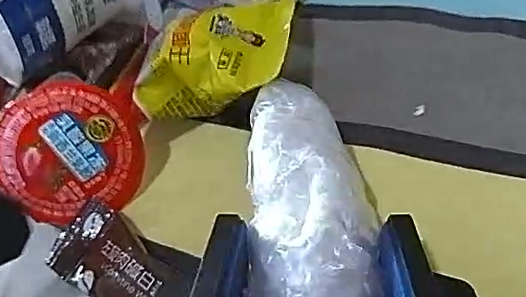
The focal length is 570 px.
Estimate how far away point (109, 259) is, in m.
0.146
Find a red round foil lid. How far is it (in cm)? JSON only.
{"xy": [62, 144], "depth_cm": 15.2}
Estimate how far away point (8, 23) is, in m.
0.170
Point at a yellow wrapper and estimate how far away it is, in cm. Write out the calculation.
Location: (211, 57)
Edge pixels: (138, 78), (288, 42)
Apparent span = sqrt((288 - 138)^2 + (78 - 42)^2) = 154 px
Real span ≈ 4.7 cm
Distance from the camera = focal length * real span / apparent span = 570 * 4.7 / 154 = 17.4 cm
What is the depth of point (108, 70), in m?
0.196
